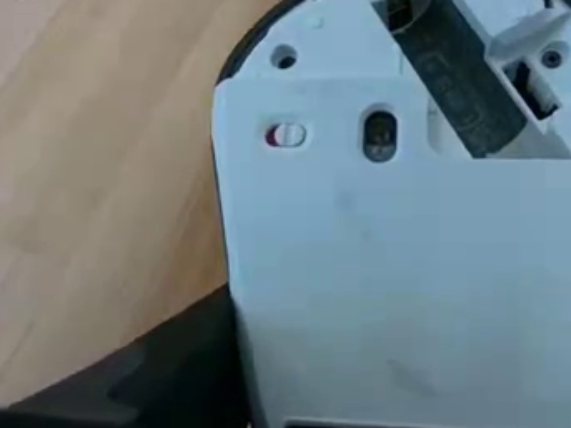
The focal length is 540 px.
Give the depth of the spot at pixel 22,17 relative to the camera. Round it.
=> ~7 in
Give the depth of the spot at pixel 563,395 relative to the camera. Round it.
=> ~3 in
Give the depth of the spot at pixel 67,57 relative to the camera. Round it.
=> ~7 in
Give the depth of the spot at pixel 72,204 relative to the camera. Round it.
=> ~6 in
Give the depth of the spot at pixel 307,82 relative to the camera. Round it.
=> ~3 in
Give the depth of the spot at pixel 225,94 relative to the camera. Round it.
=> ~4 in
